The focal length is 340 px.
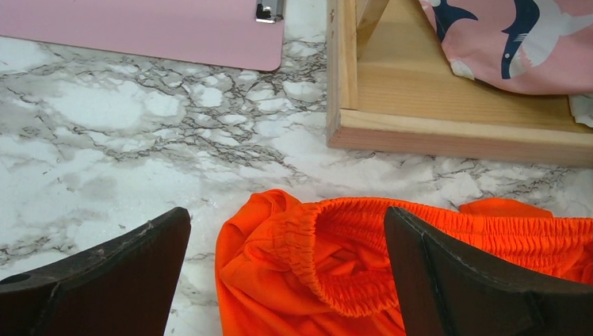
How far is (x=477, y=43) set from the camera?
0.35m

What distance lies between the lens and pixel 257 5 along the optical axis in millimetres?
362

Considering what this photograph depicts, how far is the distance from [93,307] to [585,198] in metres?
0.46

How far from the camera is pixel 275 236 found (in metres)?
0.24

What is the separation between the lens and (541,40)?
0.34m

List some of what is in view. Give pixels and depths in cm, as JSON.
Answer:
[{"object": "shorts", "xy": [346, 270], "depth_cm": 27.2}]

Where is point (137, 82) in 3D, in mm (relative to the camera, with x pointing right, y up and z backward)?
(-149, 80, -324)

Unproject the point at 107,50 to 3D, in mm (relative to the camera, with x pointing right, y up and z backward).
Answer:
(-179, 111, -327)

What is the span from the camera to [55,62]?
318 millimetres

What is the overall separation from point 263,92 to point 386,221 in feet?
0.75

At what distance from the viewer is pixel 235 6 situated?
0.36 m

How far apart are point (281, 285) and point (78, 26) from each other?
1.008ft

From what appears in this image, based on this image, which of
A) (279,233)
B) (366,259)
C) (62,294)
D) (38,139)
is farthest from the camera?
(38,139)

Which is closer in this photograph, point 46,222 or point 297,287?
point 297,287

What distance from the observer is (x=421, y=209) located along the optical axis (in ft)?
0.80

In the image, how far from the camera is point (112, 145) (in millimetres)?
304

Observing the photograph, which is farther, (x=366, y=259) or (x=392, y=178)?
(x=392, y=178)

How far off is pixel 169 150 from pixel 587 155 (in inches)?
16.07
